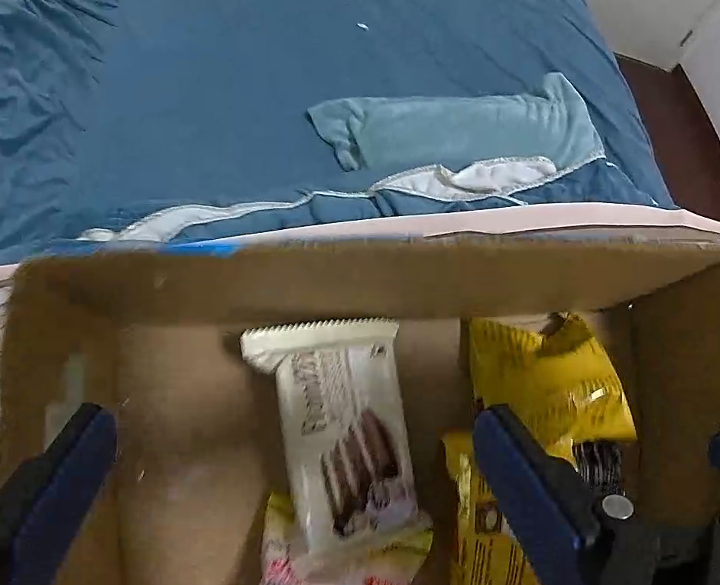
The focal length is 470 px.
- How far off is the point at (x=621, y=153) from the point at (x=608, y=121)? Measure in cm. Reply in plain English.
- The direct distance between the point at (x=608, y=121) and the point at (x=621, y=153) works out to 7.6 centimeters.
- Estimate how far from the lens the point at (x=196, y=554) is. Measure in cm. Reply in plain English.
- The point at (x=196, y=554) has a depth from the camera of 21.8 centimeters.
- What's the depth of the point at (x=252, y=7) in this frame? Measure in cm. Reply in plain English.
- Measured from the camera, the point at (x=252, y=7) is 78.3 centimeters away.
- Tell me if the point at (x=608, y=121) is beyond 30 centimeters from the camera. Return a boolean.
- true
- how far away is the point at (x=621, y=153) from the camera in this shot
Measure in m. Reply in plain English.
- The point at (x=621, y=153) sits 0.807 meters from the camera.
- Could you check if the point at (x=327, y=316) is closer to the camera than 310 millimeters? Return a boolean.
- true
